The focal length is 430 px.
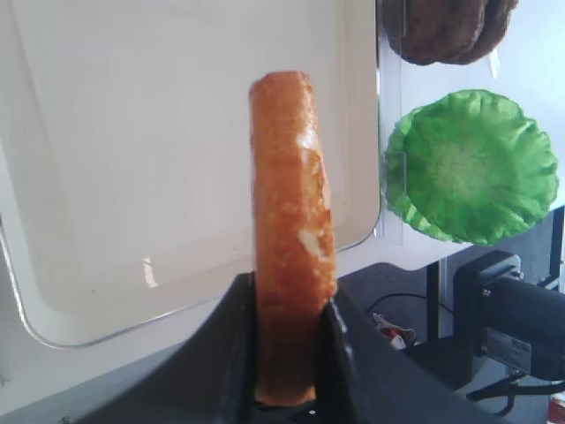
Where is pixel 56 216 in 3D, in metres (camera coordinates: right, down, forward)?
(-0.123, 0.013, 0.237)

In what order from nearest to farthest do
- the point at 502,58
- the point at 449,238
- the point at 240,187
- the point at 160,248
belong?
the point at 160,248
the point at 240,187
the point at 449,238
the point at 502,58

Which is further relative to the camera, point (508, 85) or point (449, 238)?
point (508, 85)

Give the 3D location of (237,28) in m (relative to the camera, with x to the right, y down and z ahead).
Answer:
(-0.029, -0.105, 0.277)

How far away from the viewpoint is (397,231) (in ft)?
1.30

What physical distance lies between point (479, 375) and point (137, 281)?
43.7 cm

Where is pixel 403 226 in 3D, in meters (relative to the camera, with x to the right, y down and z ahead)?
(0.110, 0.031, 0.398)

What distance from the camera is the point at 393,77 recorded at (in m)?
0.33

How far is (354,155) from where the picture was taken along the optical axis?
34.8cm

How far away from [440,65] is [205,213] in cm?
26.7

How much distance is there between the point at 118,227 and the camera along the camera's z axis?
0.26 metres

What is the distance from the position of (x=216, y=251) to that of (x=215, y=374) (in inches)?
9.16

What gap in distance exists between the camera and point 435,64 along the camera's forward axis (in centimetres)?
40.1

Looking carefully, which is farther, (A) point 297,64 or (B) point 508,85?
(B) point 508,85

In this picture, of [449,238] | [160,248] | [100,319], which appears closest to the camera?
[100,319]

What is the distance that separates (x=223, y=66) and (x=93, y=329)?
0.17 metres

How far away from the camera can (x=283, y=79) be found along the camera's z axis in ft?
0.32

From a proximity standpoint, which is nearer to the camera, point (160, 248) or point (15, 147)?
point (15, 147)

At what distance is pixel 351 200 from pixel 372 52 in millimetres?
117

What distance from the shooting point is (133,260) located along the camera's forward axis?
26.5 centimetres

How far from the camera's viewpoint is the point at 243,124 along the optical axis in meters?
0.29

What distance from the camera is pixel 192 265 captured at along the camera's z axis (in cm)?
28.6

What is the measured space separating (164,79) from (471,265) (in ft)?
1.35
